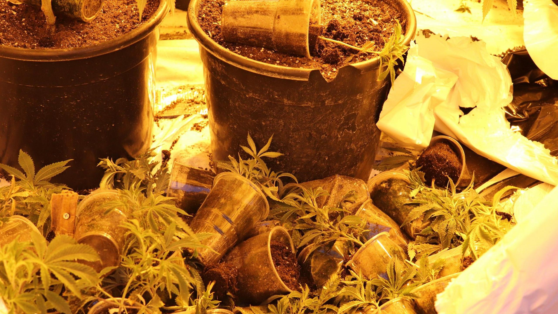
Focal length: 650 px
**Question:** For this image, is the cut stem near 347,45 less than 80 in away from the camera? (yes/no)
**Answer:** yes

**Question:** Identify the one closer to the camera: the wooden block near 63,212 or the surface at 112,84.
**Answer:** the wooden block near 63,212

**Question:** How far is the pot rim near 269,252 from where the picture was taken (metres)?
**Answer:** approximately 0.809 m

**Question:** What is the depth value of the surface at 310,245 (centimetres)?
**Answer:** approximately 87.5 cm

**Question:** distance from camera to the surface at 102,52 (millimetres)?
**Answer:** approximately 914 mm

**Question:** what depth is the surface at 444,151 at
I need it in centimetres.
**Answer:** approximately 102.7 cm

